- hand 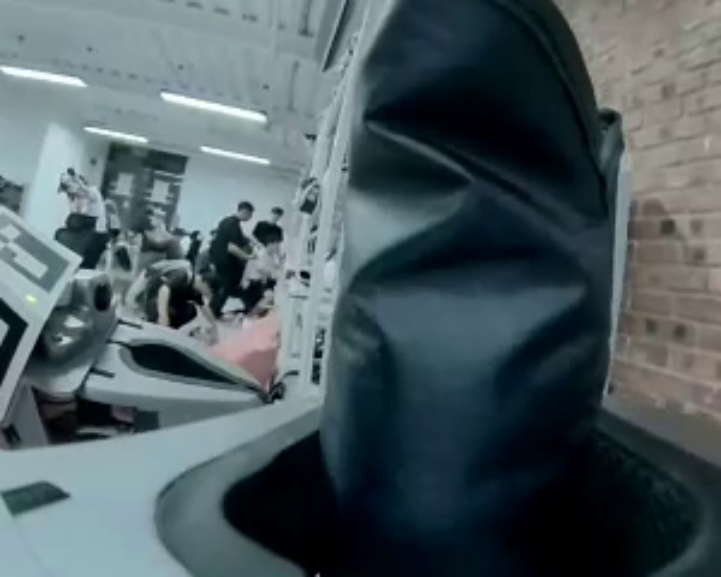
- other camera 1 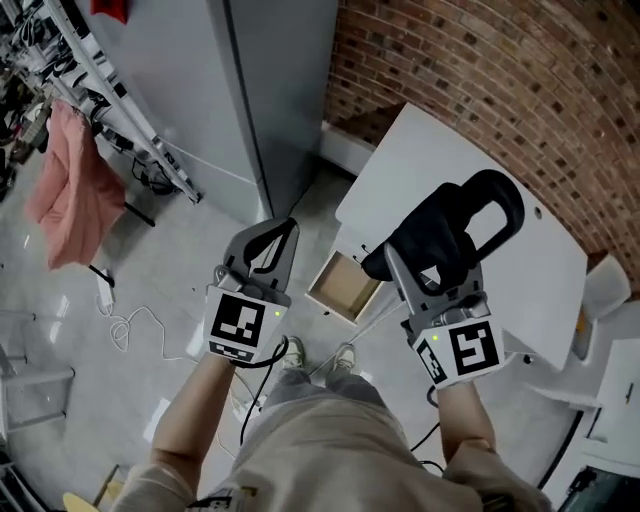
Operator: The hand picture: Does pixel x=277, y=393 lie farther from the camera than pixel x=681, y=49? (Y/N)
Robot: Y
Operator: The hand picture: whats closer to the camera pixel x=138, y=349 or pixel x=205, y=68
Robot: Pixel x=138, y=349
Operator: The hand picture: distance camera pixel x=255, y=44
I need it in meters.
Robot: 2.61 m
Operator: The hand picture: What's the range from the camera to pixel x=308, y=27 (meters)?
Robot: 2.53 m
